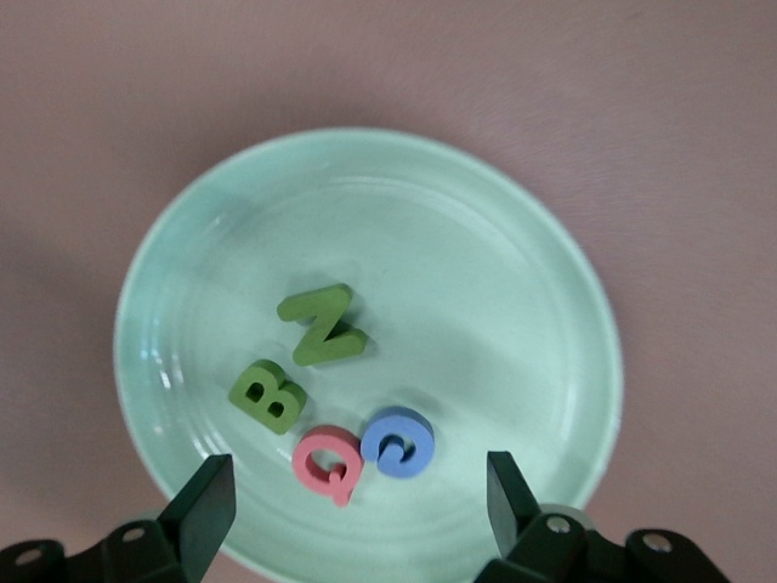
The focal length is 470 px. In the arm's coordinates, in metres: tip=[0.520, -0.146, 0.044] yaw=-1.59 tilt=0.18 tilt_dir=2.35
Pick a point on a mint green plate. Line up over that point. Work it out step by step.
Mint green plate: pixel (364, 243)
Where the gripper would land: (376, 409)
Error right in the picture ≈ -0.003 m
Error up in the picture ≈ 0.072 m
Picture right, in the arm's axes = (cos(yaw), sin(yaw)) = (cos(-1.59), sin(-1.59)) = (-0.019, -1.000)
Picture up, in the arm's axes = (-sin(yaw), cos(yaw)) = (1.000, -0.019)
Move = error right · picture right + error up · picture up = -0.003 · (-0.019, -1.000) + 0.072 · (1.000, -0.019) = (0.072, 0.002) m
New position = tip + move = (0.520, -0.146) + (0.072, 0.002) = (0.592, -0.144) m
Distance to move = √(0.072² + 0.002²) = 0.072 m
Lined up before moving (within 0.02 m)? 0.072 ≥ 0.02, so no
